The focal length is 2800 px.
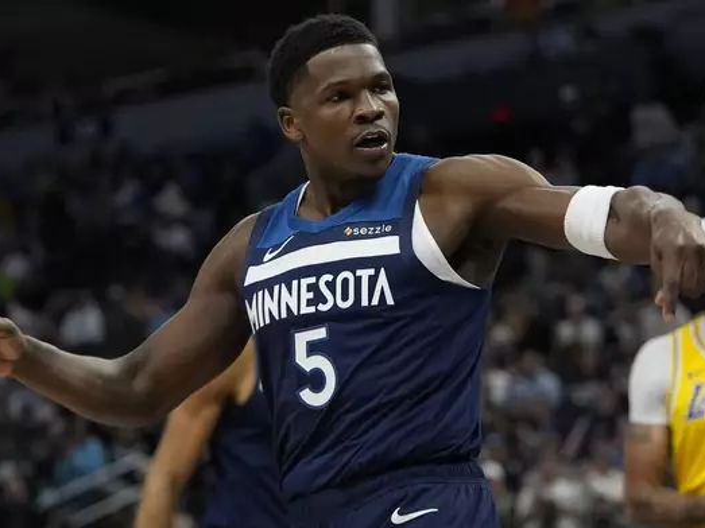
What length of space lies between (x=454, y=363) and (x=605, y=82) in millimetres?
20167

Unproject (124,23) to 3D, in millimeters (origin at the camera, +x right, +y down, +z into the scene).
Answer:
(-3347, -3536, 41085)

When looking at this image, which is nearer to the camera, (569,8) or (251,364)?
(251,364)

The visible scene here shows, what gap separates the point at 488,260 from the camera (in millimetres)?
6149

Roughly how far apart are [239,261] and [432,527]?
1.20 m

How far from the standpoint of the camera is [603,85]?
26.1 meters

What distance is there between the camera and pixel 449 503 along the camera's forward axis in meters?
5.91

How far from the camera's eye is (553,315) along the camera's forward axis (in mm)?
21129

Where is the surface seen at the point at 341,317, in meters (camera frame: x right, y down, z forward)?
(-0.02, 0.12, 6.08)

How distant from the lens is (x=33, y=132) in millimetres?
36989

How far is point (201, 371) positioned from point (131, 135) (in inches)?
1120

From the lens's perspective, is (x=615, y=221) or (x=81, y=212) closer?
(x=615, y=221)

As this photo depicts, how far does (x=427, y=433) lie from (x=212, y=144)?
27.8 meters

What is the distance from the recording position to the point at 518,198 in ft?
19.0

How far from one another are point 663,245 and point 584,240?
2.37 feet

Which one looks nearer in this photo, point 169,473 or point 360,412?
point 360,412

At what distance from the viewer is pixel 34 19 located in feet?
134

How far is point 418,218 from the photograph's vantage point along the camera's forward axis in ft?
19.9

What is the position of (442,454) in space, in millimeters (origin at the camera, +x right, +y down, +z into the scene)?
(194, 409, 5993)

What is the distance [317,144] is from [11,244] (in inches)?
1074

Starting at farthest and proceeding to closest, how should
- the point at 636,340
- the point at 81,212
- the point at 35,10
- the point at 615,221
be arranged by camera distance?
the point at 35,10, the point at 81,212, the point at 636,340, the point at 615,221

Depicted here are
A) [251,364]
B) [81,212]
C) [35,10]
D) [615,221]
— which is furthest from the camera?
[35,10]

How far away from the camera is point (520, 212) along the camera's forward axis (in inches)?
226
